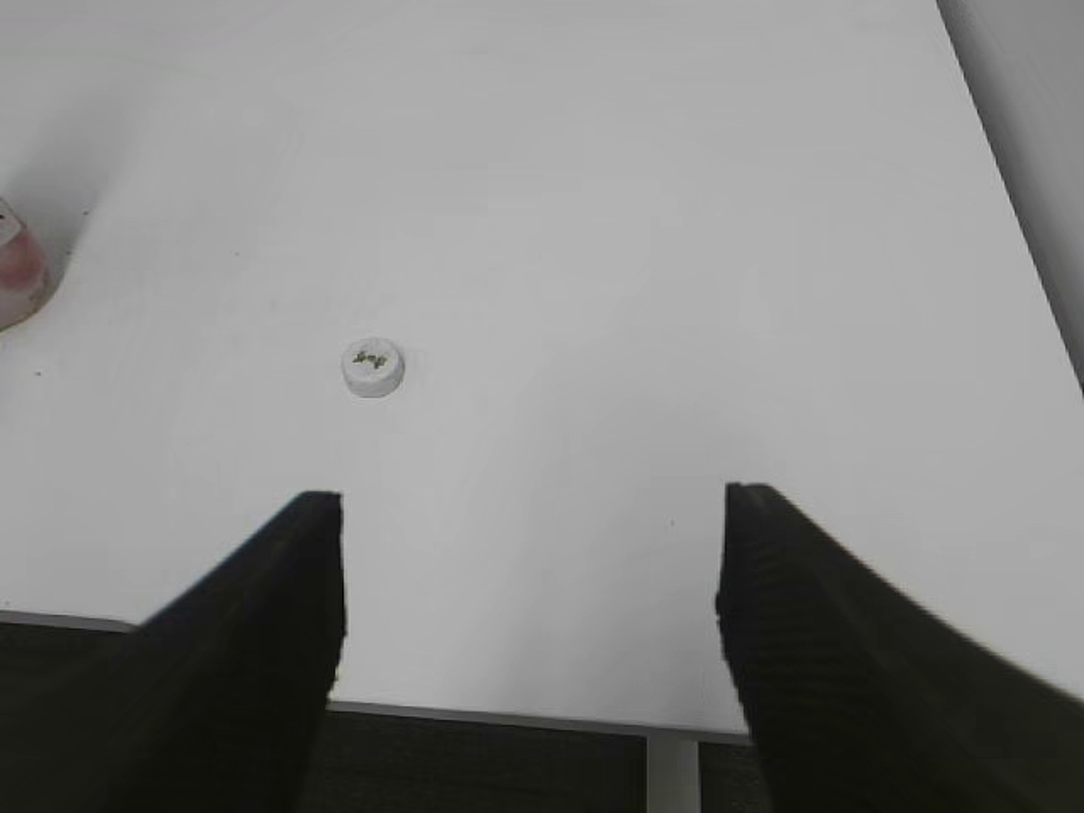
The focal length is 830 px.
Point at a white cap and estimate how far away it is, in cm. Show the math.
Pixel: (375, 368)
Opposite edges: (345, 375), (402, 359)
Size in the image = √((402 − 345)² + (375 − 359)²) = 59 px
Actual size ≈ 2.8 cm
Distance from the camera = focal length × actual size / size in the image = 830 × 2.8 / 59 = 39.4 cm
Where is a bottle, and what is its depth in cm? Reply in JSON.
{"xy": [24, 271], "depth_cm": 42.4}
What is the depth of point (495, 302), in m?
0.448
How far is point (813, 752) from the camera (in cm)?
8.8
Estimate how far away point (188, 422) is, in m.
0.399
